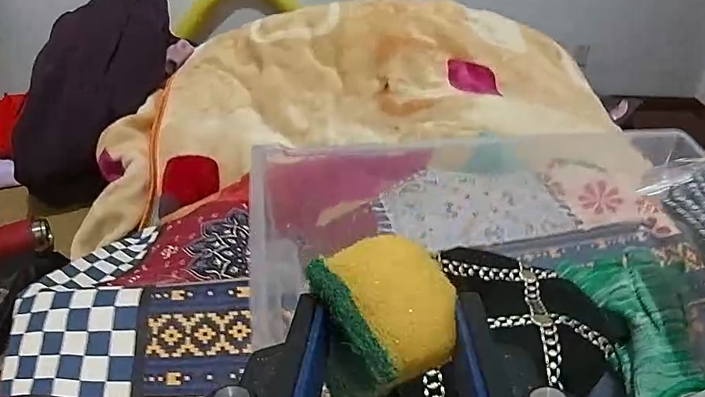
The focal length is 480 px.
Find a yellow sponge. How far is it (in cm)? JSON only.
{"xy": [389, 298], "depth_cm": 11.2}
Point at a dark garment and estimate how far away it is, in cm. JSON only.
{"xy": [102, 58], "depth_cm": 64.0}
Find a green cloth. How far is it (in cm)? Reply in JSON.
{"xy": [635, 287], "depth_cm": 22.0}
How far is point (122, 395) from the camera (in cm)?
18.6
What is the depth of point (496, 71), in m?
0.763
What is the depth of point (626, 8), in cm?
171.9
